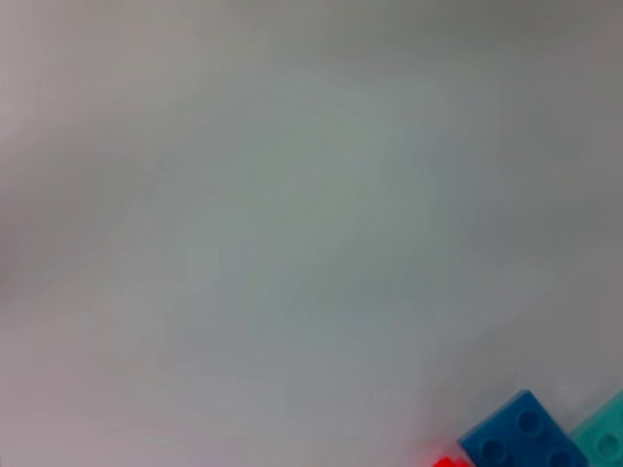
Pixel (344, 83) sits 26.1 centimeters from the camera.
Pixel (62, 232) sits 25.8 centimeters from the camera.
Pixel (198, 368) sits 23.6 centimeters from the camera.
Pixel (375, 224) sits 24.3 centimeters from the camera.
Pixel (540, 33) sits 25.6 centimeters from the camera.
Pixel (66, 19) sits 28.7 centimeters from the camera.
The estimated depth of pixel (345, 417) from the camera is 22.4 centimeters.
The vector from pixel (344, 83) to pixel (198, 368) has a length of 13.7 centimeters.
